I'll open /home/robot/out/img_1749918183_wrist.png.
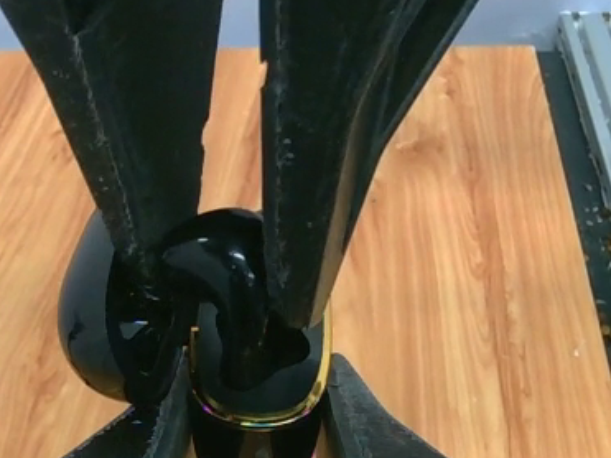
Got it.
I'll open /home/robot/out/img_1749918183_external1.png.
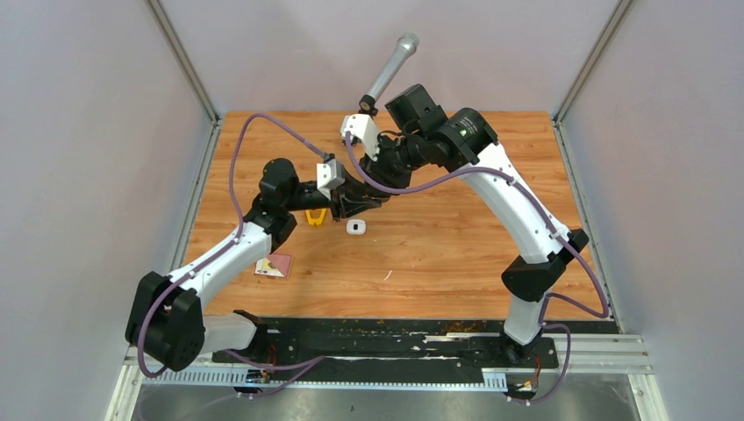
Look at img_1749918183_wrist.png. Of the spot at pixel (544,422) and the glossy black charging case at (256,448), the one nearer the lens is the glossy black charging case at (256,448).
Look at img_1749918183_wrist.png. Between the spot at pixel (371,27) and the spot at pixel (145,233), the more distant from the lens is the spot at pixel (145,233).
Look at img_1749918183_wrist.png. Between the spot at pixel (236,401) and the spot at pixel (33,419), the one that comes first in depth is the spot at pixel (236,401).
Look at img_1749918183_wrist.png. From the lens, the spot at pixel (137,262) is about 102 millimeters away.
